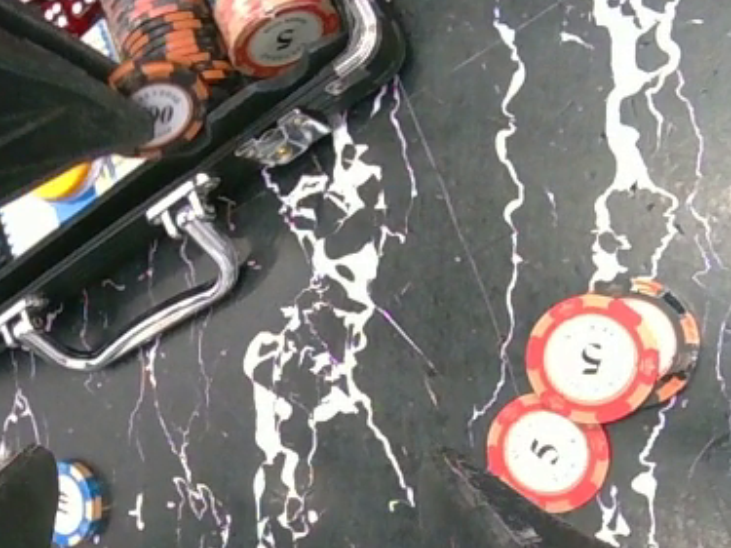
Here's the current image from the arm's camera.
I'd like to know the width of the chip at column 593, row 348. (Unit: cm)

3.8

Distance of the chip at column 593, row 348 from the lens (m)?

0.258

